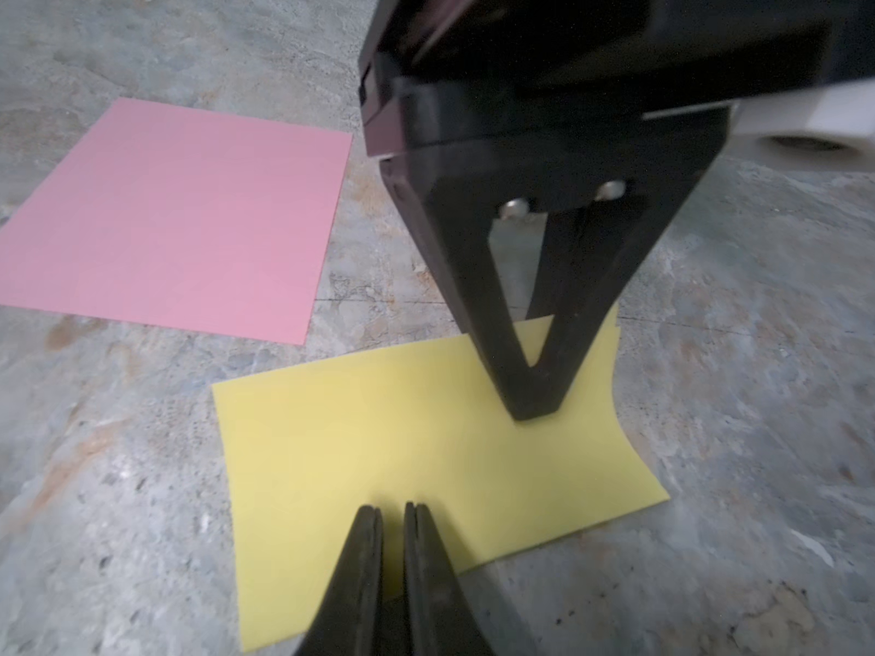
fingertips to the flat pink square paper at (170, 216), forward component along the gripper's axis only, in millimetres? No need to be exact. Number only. 91
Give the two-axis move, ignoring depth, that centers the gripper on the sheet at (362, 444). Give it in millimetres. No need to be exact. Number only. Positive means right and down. (-8, -11)
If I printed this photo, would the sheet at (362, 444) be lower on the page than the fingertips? no
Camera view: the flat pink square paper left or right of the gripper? left
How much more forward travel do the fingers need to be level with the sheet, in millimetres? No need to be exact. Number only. 19
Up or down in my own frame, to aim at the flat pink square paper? up
